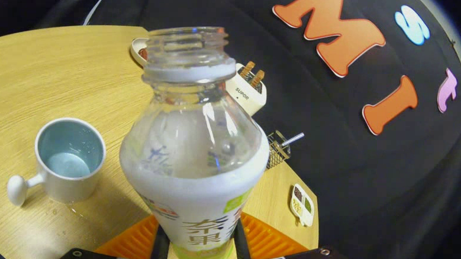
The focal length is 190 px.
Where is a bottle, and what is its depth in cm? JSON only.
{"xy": [193, 154], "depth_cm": 6.5}
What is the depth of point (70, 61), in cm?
37.1
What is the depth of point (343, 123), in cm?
57.1
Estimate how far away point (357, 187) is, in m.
0.620
